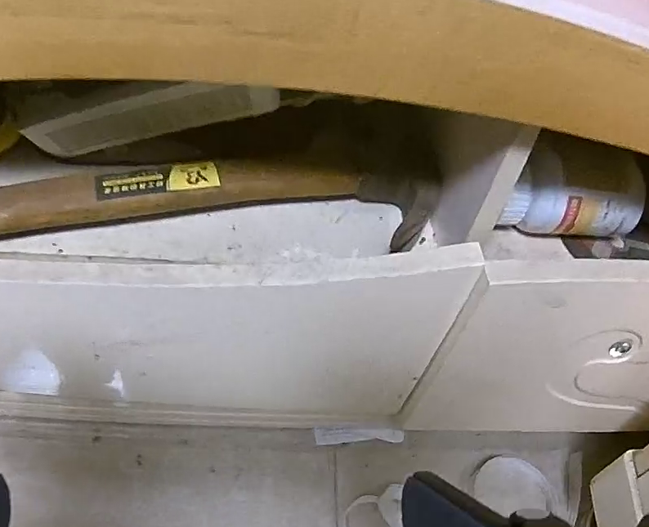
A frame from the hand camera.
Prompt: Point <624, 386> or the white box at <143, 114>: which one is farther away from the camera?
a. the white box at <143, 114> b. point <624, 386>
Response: b

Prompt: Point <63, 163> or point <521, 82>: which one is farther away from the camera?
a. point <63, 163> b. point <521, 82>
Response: a

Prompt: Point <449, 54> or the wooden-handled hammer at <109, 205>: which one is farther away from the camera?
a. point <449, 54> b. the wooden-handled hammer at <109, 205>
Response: b

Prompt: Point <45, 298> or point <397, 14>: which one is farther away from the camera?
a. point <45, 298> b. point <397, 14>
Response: a

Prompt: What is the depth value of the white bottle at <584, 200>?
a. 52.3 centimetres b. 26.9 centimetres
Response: b

